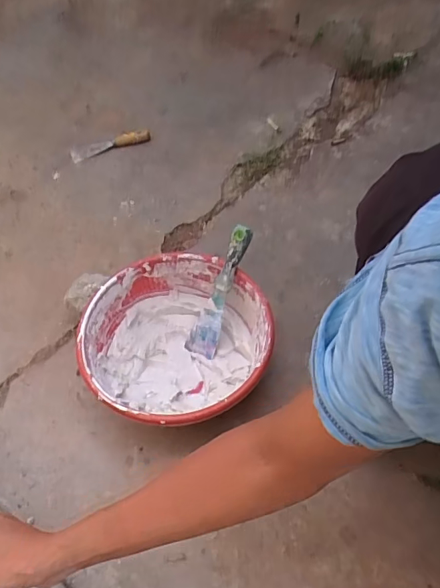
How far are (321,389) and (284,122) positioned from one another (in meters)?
0.835

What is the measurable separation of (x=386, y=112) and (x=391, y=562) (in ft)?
2.942

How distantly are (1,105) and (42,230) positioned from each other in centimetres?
35.6

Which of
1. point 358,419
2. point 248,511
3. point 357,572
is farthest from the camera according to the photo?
point 357,572

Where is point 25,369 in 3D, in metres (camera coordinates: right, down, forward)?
(-0.298, 0.115, 0.707)

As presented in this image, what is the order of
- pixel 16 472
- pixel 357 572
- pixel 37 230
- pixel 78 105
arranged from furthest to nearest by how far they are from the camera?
pixel 78 105
pixel 37 230
pixel 16 472
pixel 357 572

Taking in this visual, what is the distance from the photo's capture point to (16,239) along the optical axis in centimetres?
87.3

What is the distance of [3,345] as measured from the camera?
0.725 meters

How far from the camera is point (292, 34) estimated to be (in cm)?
131.2

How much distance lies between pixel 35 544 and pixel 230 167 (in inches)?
29.25

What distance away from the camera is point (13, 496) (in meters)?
0.602

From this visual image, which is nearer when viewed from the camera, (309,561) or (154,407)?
(309,561)

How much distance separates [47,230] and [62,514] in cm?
50.3

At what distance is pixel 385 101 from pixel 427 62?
0.618 ft

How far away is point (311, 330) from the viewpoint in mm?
708

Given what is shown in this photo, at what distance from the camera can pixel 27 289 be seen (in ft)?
2.622

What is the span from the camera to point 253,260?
794 mm

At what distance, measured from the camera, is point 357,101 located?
110.1 centimetres

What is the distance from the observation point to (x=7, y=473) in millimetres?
613

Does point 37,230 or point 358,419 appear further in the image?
point 37,230

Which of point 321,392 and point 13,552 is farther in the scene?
point 13,552

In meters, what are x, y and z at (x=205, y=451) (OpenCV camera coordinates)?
(-0.013, 0.141, 0.416)

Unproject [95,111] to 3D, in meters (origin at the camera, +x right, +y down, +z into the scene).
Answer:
(-0.302, -0.442, 1.123)
